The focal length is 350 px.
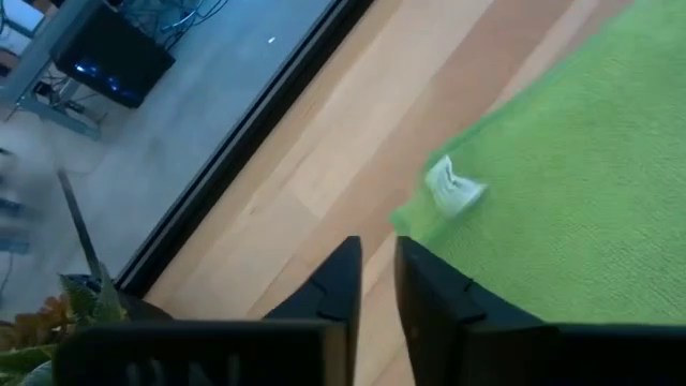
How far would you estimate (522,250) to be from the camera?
170 millimetres

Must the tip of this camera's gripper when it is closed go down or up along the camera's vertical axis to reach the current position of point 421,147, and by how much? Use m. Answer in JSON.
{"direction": "up", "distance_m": 0.050}

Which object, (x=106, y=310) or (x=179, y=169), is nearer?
(x=106, y=310)

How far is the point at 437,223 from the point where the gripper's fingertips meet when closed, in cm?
9.5

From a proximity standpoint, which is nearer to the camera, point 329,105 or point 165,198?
point 329,105

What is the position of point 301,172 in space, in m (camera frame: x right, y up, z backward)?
(-0.033, 0.018, -0.259)

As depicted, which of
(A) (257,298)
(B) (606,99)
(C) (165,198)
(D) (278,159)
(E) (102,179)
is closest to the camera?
(B) (606,99)

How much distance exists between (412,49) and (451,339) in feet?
0.769

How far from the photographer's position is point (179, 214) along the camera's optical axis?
0.282 m

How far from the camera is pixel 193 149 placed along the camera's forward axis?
188.3 cm

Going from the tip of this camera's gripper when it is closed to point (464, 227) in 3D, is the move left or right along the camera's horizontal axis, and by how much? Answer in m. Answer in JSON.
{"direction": "right", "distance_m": 0.054}

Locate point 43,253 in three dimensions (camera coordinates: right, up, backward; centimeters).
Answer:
(-199.1, -37.4, -225.7)

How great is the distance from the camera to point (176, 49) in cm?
243.5

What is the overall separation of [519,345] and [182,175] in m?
2.017

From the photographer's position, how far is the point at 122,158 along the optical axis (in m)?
2.228

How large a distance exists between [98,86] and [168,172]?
0.878m

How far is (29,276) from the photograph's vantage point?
2.233 meters

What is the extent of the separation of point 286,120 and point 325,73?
0.166 feet

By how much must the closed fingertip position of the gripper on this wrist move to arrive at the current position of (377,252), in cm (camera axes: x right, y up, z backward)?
(0.9, -1.4, -9.7)

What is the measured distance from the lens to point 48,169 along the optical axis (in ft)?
8.902

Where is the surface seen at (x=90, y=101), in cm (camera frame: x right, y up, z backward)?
(-195.6, 73.1, -262.8)

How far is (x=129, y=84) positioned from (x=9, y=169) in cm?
183.4

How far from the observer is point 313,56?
0.937ft

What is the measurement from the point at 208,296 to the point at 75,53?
2.542 metres

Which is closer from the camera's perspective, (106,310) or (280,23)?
(106,310)

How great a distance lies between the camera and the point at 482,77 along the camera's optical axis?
8.52 inches

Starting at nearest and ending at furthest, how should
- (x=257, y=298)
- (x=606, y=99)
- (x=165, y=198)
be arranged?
(x=606, y=99), (x=257, y=298), (x=165, y=198)
